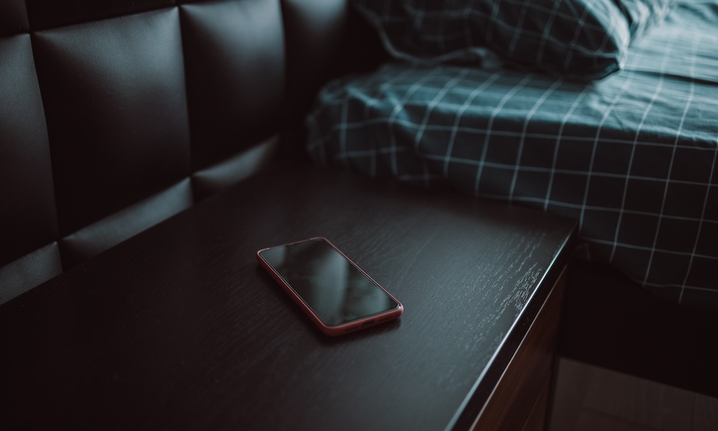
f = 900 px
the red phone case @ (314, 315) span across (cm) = 7
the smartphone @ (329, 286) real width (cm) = 7
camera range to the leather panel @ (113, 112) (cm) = 94
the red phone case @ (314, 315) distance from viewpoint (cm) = 83
